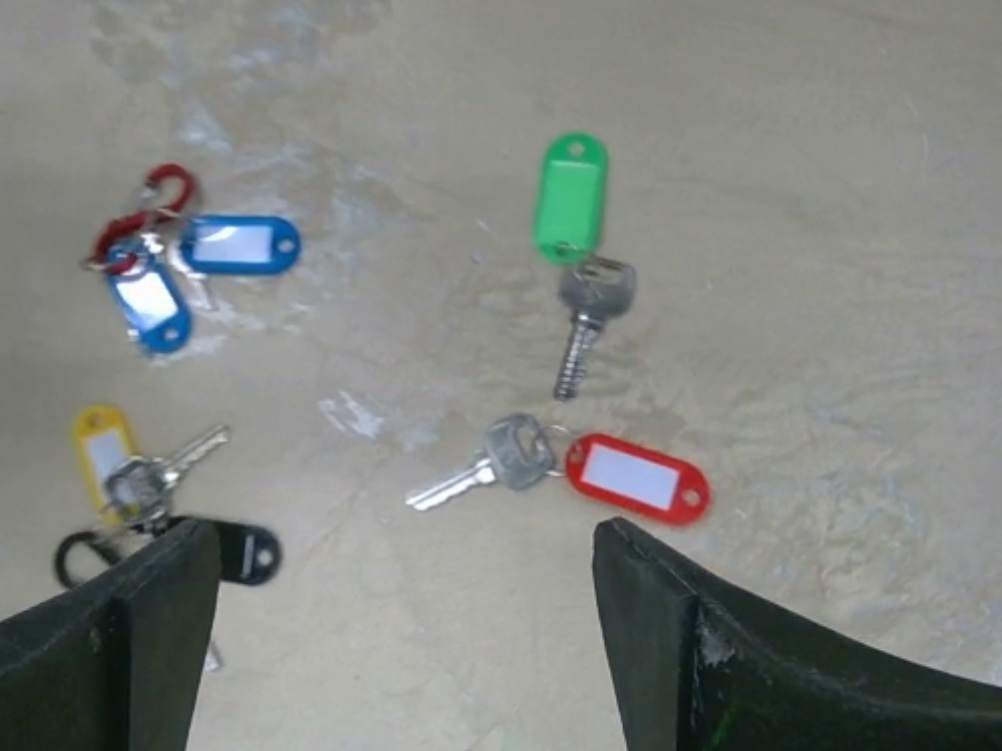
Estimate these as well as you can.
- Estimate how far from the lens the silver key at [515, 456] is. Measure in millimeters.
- 277 millimetres
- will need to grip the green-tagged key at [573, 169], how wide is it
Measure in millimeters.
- 23 millimetres
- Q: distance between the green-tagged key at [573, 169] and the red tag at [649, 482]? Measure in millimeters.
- 114 millimetres
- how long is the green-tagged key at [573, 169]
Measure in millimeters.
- 49 millimetres
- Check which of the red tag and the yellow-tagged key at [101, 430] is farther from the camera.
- The yellow-tagged key
